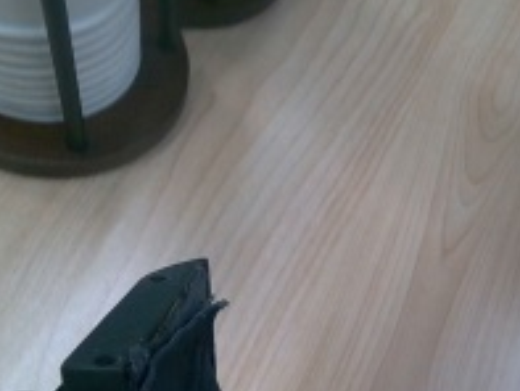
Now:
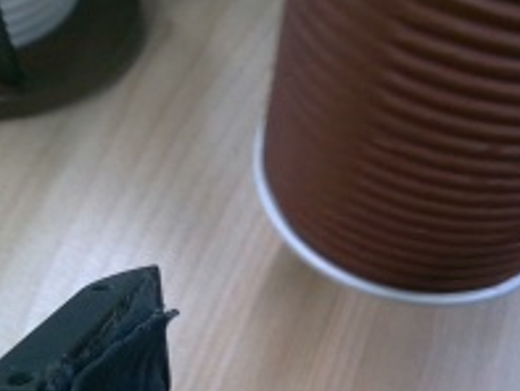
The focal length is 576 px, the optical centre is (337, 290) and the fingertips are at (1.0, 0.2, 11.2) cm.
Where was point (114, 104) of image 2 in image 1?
[162, 166]
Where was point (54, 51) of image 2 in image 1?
[114, 120]
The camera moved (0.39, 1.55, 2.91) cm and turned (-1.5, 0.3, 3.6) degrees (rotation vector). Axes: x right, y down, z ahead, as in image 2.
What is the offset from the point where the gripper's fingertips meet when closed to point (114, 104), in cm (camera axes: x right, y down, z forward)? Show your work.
Match in image 1: (162, 166)
Lens distortion: small
Corrected for the turn = (162, 166) rotated by (1.5, -0.3, -3.6) degrees = (150, 161)
Disparity in y = 161 - 104 = 57 px
Pixels from centre = 161 - 290 = -129 px
Depth = (focal length * move down - pixels from centre * move ahead) / disparity = (576 * 1.55 - (-129) * 2.91) / 57 = (892.8 - (-375.39)) / 57 = 1268.19 / 57 = 22.2 cm
Right of the camera = (x - centre x) * depth / focal length = (114 - 337) * 22.2 / 576 = -8.6 cm
Down from the camera = (y - centre y) * depth / focal length = (104 - 290) * 22.2 / 576 = -7.2 cm
From the fingertips = (right, down, depth) - fingertips = (-8.6, -7.2, 22.2) - (1.0, 0.2, 11.2) = (-9.6, -7.4, 11.0) cm
Between the fingers? no
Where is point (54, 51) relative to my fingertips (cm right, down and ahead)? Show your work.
Match in image 1: (114, 120)
Lens distortion: small
Corrected for the turn = (114, 120) rotated by (1.5, -0.3, -3.6) degrees = (98, 118)
Disparity in y = 118 - 51 = 67 px
Pixels from centre = 118 - 290 = -172 px
Depth = (focal length * move down - pixels from centre * move ahead) / disparity = (576 * 1.55 - (-172) * 2.91) / 67 = (892.8 - (-500.52)) / 67 = 1393.32 / 67 = 20.8 cm
Right of the camera: about -10.3 cm
Down from the camera: about -8.7 cm
From the fingertips = (right, down, depth) - fingertips = (-10.3, -8.7, 20.8) - (1.0, 0.2, 11.2) = (-11.3, -8.9, 9.6) cm
Between the fingers? no
